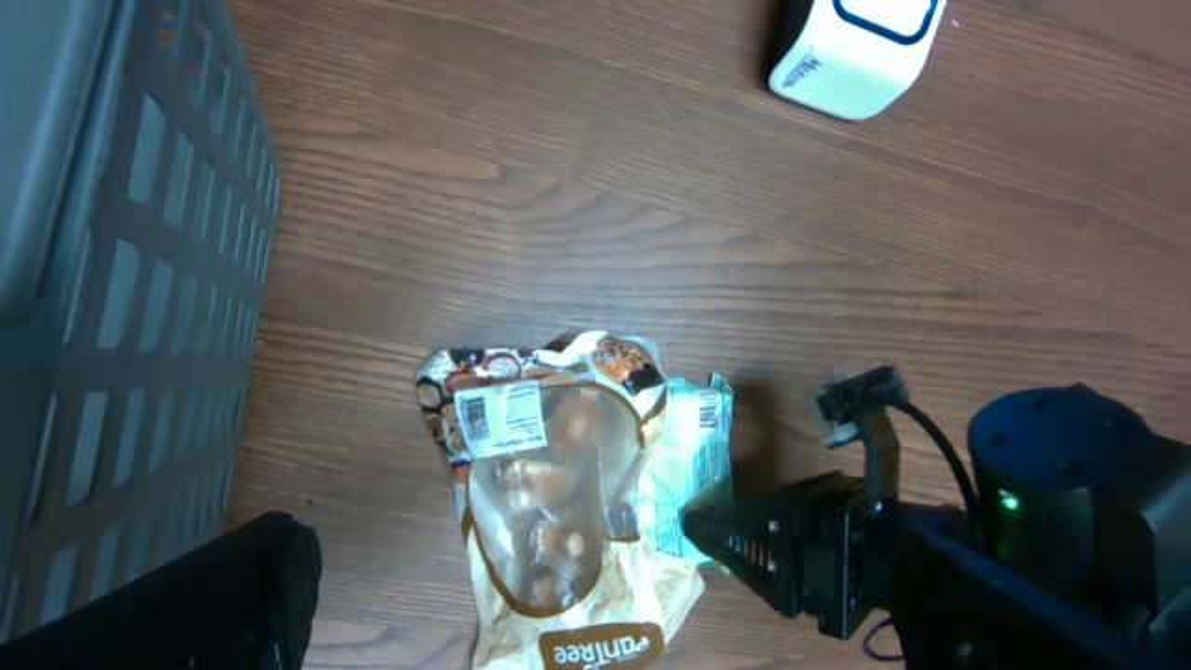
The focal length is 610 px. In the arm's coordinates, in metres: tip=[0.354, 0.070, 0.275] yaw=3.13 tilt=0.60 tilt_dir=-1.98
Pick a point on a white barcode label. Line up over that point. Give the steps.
White barcode label: pixel (499, 419)
Spot straight below the gripper: (478, 436)
Offset right in the image ≈ 0.011 m
Offset up in the image ≈ 0.009 m
Image right, in the arm's axes = (cos(yaw), sin(yaw)) = (cos(3.13), sin(3.13)) = (-1.000, 0.012)
Image up, in the arm's axes = (-sin(yaw), cos(yaw)) = (-0.012, -1.000)
Move = offset right × image right + offset up × image up = 0.011 × (-1.000, 0.012) + 0.009 × (-0.012, -1.000) = (-0.011, -0.009) m
New position = tip + move = (0.354, 0.070) + (-0.011, -0.009) = (0.343, 0.061) m
Distance to move = √((-0.011)² + (-0.009)²) = 0.014 m
Already lined up (within 0.02 m)? 0.014 < 0.02, so yes
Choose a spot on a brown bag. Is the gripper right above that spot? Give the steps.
Brown bag: pixel (549, 503)
Spot straight below the gripper: (478, 436)
Offset right in the image ≈ 0.046 m
Offset up in the image ≈ -0.042 m
Image right, in the arm's axes = (cos(yaw), sin(yaw)) = (cos(3.13), sin(3.13)) = (-1.000, 0.012)
Image up, in the arm's axes = (-sin(yaw), cos(yaw)) = (-0.012, -1.000)
Move = offset right × image right + offset up × image up = 0.046 × (-1.000, 0.012) + (-0.042) × (-0.012, -1.000) = (-0.045, 0.043) m
New position = tip + move = (0.354, 0.070) + (-0.045, 0.043) = (0.309, 0.113) m
Distance to move = √((-0.045)² + 0.043²) = 0.062 m
Lined up (within 0.02 m)? 0.062 ≥ 0.02, so no
